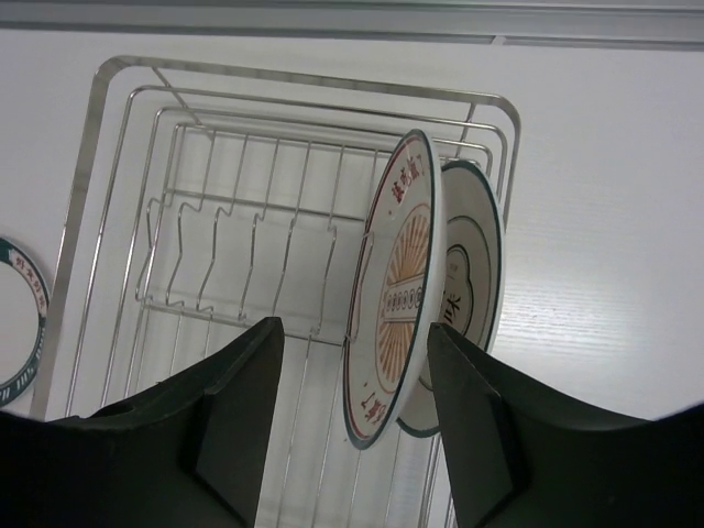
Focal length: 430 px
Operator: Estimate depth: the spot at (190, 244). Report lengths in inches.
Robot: 16.2
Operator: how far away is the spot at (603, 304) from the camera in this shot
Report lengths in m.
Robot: 0.366
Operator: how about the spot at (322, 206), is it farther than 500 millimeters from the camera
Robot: No
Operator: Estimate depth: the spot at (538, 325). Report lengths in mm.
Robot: 372
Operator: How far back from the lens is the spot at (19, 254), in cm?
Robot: 42.5
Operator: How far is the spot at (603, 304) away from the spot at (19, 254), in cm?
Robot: 55.1
